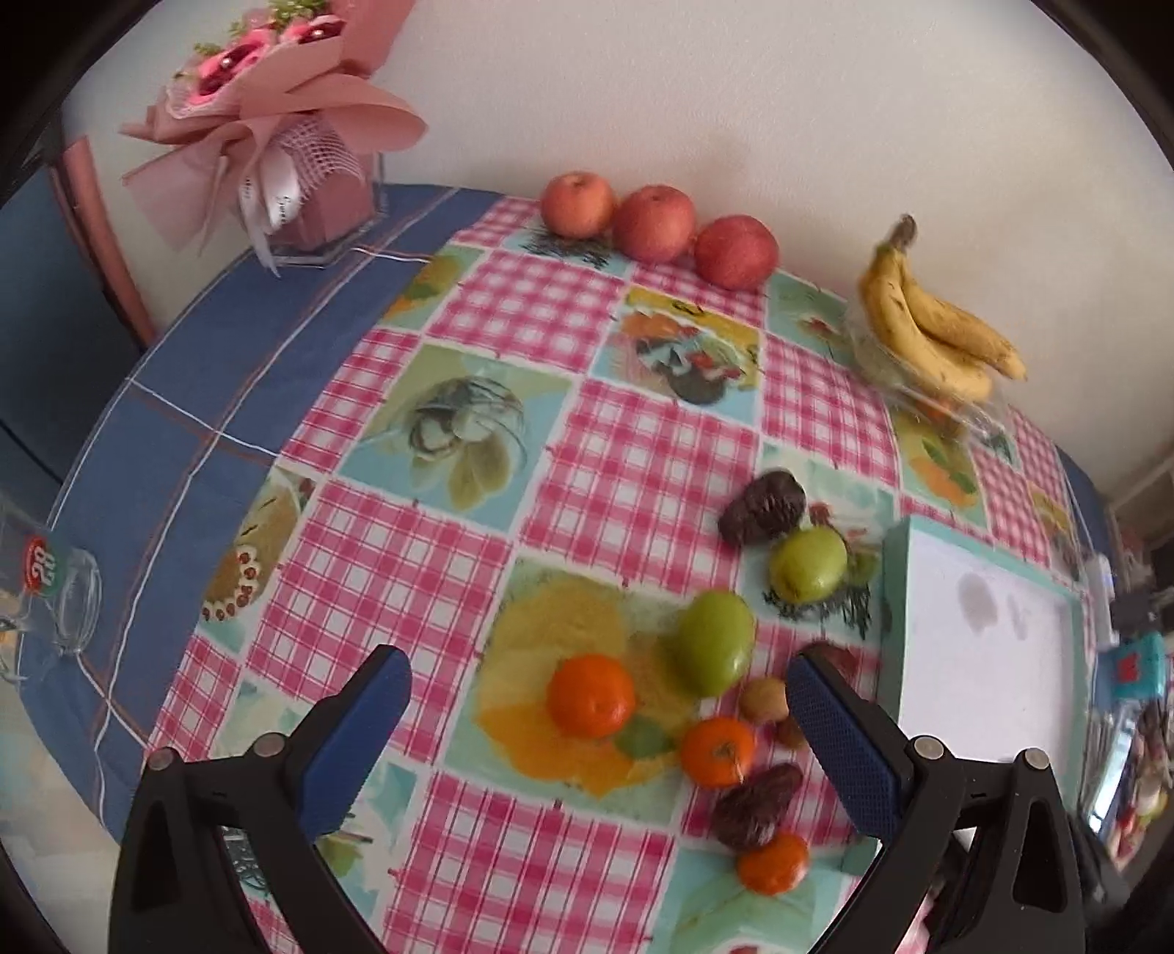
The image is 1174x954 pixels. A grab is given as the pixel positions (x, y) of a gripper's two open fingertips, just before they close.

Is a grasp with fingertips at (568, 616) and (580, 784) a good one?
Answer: Yes

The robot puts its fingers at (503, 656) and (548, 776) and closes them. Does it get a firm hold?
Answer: No

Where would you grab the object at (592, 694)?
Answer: [[566, 638], [608, 757]]

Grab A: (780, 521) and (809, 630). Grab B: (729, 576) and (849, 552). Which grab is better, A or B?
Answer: B

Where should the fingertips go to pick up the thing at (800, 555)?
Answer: [[747, 570], [842, 586]]

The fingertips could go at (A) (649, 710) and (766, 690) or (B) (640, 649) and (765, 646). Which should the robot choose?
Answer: B

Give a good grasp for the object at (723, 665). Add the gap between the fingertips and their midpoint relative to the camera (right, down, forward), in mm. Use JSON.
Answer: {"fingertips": [[651, 671], [757, 622]], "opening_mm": 64, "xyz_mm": [57, 65, 216]}

